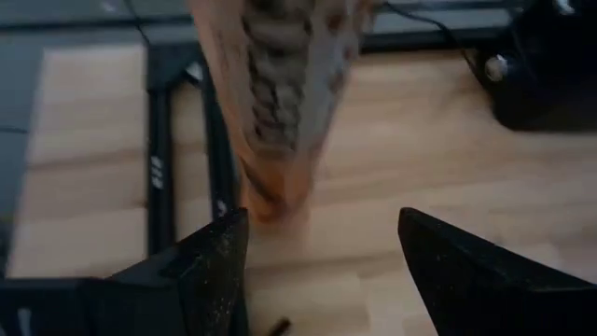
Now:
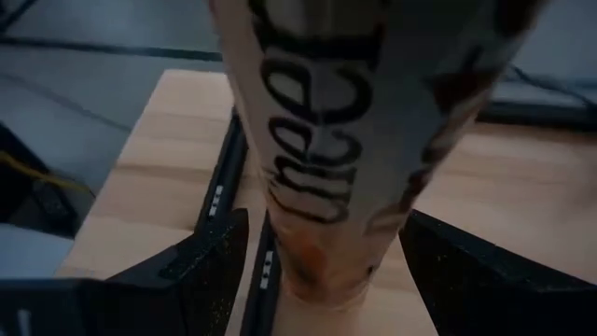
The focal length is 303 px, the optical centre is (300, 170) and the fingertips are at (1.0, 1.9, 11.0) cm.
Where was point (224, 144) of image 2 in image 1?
[145, 118]
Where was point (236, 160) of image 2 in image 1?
[164, 130]
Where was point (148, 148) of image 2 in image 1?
[61, 141]
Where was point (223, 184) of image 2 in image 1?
[157, 155]
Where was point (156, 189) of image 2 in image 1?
[87, 178]
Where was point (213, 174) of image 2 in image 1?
[143, 149]
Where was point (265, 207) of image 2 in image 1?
[208, 164]
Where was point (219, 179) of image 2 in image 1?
[152, 152]
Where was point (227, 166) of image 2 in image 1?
[156, 138]
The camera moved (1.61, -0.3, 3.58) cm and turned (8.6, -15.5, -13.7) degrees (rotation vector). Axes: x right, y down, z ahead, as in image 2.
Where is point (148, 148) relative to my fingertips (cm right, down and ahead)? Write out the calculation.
Match in image 1: (61, 141)
Lens distortion: small
Corrected for the turn = (61, 141) rotated by (-8.6, 15.5, 13.7) degrees = (180, 149)
Shift in x = 180 - 148 = 32 px
Pixels from centre = 180 - 300 = -120 px
Depth = (focal length * move right - pixels from centre * move ahead) / shift = (303 * 1.61 - (-120) * 3.58) / 32 = (487.83 - (-429.6)) / 32 = 917.43 / 32 = 28.7 cm
Right of the camera = (x - centre x) * depth / focal length = (148 - 300) * 28.7 / 303 = -14.4 cm
Down from the camera = (y - centre y) * depth / focal length = (148 - 170) * 28.7 / 303 = -2.1 cm
Offset = (right, down, depth) - fingertips = (-14.4, -2.1, 28.7) - (1.0, 1.9, 11.0) = (-15.4, -4.0, 17.7) cm
Is that point where the fingertips would close? no
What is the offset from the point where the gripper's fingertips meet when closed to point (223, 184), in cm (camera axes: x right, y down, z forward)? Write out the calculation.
Match in image 1: (157, 155)
Lens distortion: small
Corrected for the turn = (157, 155) rotated by (-8.6, 15.5, 13.7) degrees = (249, 178)
Shift in x = 249 - 223 = 26 px
Pixels from centre = 249 - 300 = -51 px
Depth = (focal length * move right - pixels from centre * move ahead) / shift = (303 * 1.61 - (-51) * 3.58) / 26 = (487.83 - (-182.58)) / 26 = 670.41 / 26 = 25.8 cm
Right of the camera = (x - centre x) * depth / focal length = (223 - 300) * 25.8 / 303 = -6.6 cm
Down from the camera = (y - centre y) * depth / focal length = (184 - 170) * 25.8 / 303 = 1.2 cm
Offset = (right, down, depth) - fingertips = (-6.6, 1.2, 25.8) - (1.0, 1.9, 11.0) = (-7.6, -0.7, 14.8) cm
Is that point where the fingertips would close? no
